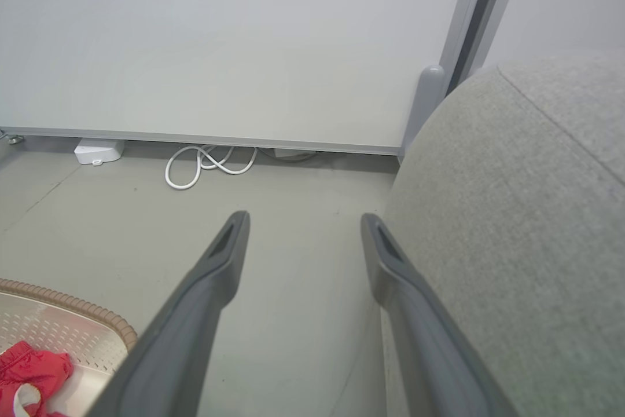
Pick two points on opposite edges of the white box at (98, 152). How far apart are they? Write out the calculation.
Actual size ≈ 10.4 cm
Edges: (74, 151), (121, 153)
Size in the image = √((121 − 74)² + (153 − 151)²) = 47 px
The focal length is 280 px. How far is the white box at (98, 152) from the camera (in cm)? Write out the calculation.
Distance from the camera = focal length × actual size / size in the image = 280 × 10.4 / 47 = 62.0 cm
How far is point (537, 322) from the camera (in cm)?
9.5
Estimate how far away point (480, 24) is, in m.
0.434
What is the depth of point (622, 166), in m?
0.098
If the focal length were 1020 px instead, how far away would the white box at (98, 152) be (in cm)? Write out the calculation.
Distance from the camera = focal length × actual size / size in the image = 1020 × 10.4 / 47 = 225.7 cm
